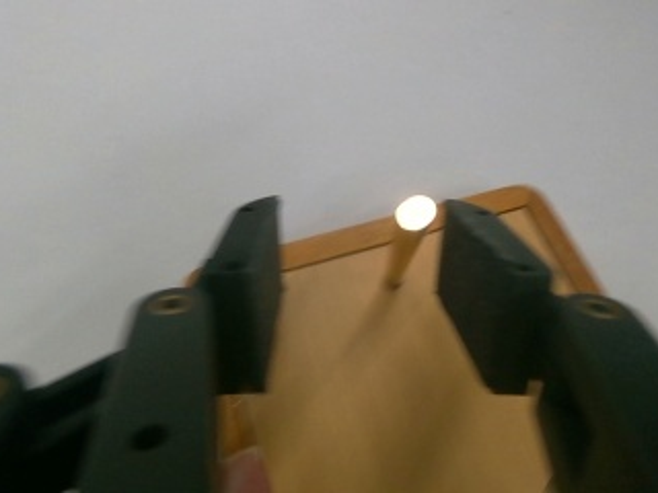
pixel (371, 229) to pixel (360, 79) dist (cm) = 8.9
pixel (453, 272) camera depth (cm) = 9.9
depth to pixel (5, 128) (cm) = 17.1
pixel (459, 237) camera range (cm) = 9.6
